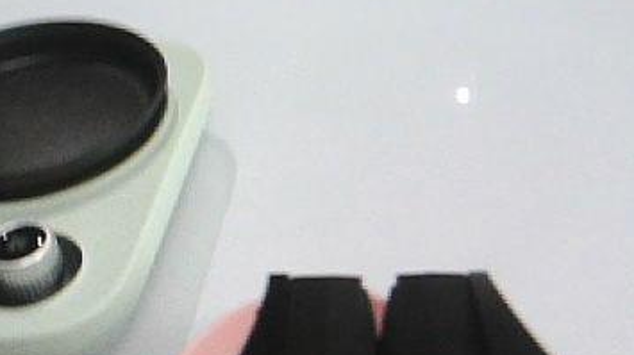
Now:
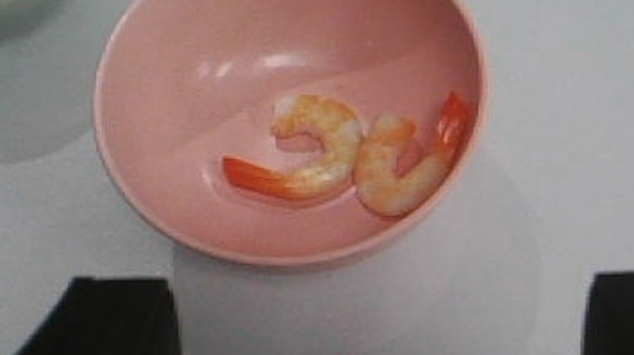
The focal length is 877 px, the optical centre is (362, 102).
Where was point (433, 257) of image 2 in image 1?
out of view
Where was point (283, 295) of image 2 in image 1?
out of view
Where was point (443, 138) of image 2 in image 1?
out of view
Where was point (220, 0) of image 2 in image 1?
hidden
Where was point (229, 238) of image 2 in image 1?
out of view
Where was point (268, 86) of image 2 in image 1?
out of view
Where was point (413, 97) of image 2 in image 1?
out of view
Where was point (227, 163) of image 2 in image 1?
out of view
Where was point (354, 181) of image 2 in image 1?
out of view
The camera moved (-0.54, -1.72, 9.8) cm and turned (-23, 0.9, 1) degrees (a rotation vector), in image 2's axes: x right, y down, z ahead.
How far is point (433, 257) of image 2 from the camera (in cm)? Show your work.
Same point in image 1: out of view, so can't triangulate
Depth by eye ≈ 33.0 cm
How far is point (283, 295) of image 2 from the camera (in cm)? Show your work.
Same point in image 1: out of view, so can't triangulate
Depth by eye ≈ 32.5 cm
